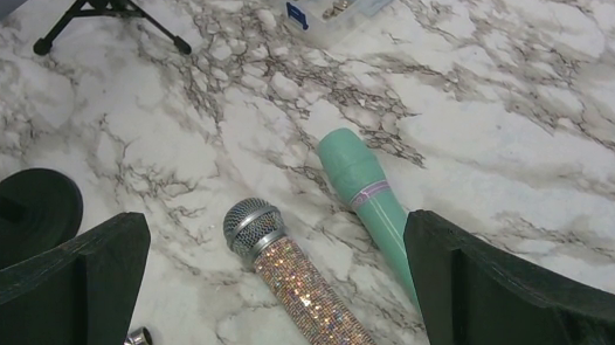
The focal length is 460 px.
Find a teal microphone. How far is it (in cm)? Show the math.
Location: (352, 166)
Opposite edges: (365, 226), (399, 203)
Apparent size = √((399 - 365)² + (226 - 203)²) = 41 px
Physical size ≈ 3.3 cm
Depth = focal length × physical size / apparent size = 460 × 3.3 / 41 = 37.0 cm
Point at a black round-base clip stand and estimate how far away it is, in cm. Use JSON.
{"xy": [29, 213], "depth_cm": 43.6}
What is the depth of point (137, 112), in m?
0.495
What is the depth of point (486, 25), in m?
0.482
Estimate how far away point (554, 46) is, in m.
0.458
